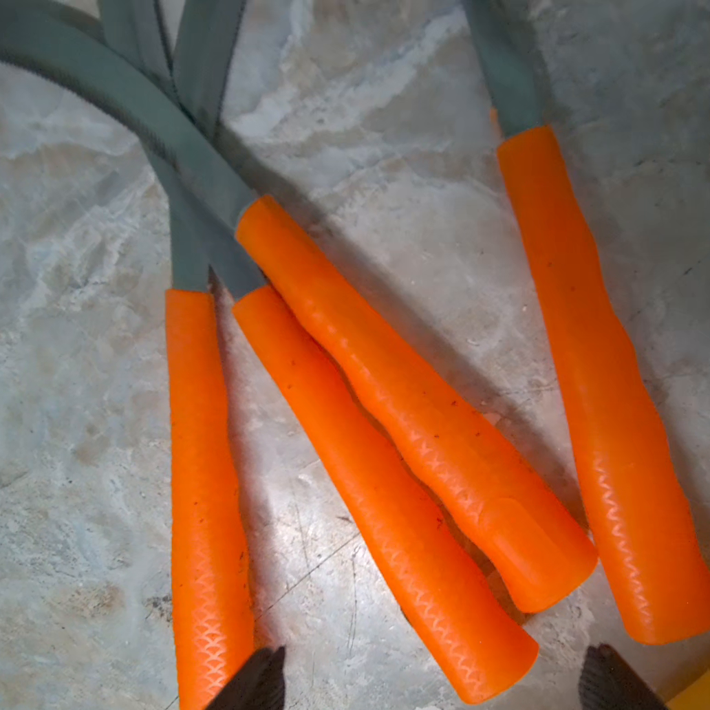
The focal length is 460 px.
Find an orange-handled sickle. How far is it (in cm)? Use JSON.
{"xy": [482, 649], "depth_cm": 15.4}
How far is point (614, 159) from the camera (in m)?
0.13
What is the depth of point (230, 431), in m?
0.16
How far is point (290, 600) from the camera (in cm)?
17.9
